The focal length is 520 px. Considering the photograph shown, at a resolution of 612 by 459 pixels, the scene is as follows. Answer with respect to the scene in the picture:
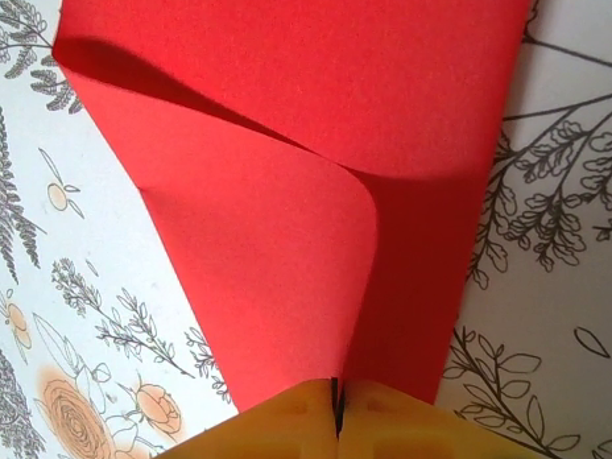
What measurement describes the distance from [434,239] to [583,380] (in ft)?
0.10

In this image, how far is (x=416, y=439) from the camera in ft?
0.23

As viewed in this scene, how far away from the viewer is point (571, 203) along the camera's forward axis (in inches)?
2.66

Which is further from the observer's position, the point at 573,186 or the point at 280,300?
the point at 280,300

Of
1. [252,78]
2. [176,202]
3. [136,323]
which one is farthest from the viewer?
[136,323]

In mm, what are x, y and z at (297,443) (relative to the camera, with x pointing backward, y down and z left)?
(-71, 29, 1)

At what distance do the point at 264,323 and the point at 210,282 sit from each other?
16 millimetres

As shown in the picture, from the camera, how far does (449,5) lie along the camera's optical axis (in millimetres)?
67

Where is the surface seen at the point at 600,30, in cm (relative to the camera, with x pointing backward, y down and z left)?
(-5.9, -2.4, -3.6)

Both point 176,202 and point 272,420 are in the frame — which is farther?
point 176,202

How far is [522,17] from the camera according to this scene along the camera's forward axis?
6.3cm

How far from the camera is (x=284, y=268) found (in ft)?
0.33

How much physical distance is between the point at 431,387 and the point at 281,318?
0.106 ft

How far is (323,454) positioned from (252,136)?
0.05 meters

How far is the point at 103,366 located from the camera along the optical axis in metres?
0.16

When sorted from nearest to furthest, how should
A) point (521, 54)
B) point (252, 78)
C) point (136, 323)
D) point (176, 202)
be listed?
point (521, 54) < point (252, 78) < point (176, 202) < point (136, 323)

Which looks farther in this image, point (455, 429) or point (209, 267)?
point (209, 267)

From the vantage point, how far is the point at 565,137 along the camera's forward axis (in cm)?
6.5

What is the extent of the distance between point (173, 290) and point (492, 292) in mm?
78

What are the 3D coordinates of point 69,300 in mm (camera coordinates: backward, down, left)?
(-160, 21, 72)

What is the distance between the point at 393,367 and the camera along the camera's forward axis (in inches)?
3.70

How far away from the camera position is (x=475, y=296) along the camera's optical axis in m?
0.08
